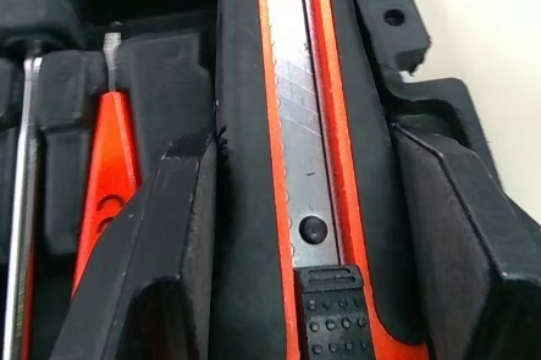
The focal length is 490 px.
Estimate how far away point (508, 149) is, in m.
0.126
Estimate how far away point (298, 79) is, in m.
0.101
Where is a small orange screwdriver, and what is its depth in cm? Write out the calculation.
Position in the image: (114, 176)
Opposite edges: (91, 162), (138, 168)
Span in pixels = √((138 − 91)² + (168 − 162)²) = 47 px
Physical span ≈ 1.1 cm
Depth = focal length × physical span / span in pixels = 490 × 1.1 / 47 = 11.5 cm
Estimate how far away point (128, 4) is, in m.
0.137
